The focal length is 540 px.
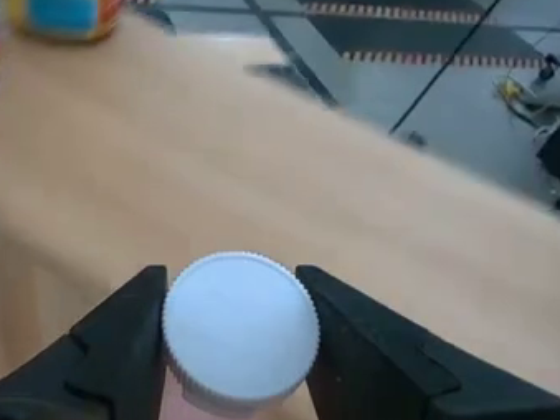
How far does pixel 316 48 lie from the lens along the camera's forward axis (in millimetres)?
2611

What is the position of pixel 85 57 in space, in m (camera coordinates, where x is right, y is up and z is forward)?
(-0.116, 0.091, 0.303)

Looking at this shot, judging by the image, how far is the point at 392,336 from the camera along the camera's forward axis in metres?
0.078

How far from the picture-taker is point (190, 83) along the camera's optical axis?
1.029 ft

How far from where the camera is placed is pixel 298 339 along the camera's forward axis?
91mm

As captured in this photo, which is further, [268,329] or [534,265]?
[534,265]

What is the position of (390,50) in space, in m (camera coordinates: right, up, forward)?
(0.546, 0.811, 2.834)

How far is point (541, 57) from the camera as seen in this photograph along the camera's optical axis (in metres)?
3.273

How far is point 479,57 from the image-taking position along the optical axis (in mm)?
3055

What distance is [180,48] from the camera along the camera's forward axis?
33.9 cm

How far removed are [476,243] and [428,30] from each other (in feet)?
10.241

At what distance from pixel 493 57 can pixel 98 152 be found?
3198mm

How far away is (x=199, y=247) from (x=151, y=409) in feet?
0.484

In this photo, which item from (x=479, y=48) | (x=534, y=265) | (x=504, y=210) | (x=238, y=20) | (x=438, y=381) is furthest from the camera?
(x=479, y=48)

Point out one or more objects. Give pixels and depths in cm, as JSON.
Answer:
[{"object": "white-capped vial", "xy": [238, 326], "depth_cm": 8.9}]

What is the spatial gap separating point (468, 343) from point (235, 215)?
11.1 centimetres

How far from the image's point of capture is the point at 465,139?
7.809ft

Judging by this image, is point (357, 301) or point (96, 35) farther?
point (96, 35)
